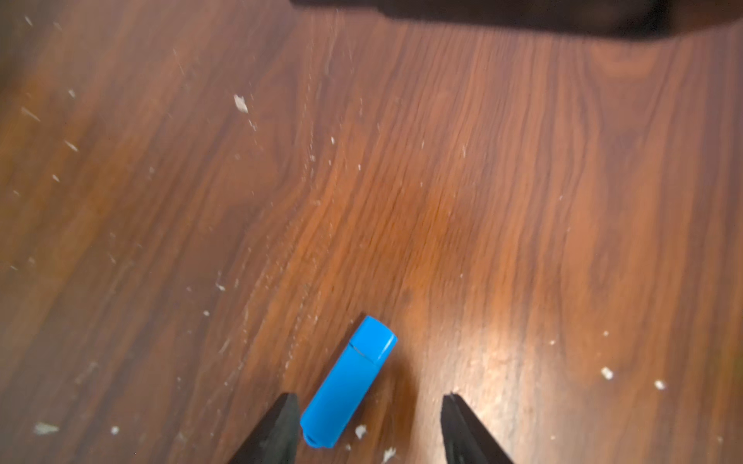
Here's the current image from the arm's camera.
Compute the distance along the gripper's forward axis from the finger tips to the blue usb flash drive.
0.008 meters
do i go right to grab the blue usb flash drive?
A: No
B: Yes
A
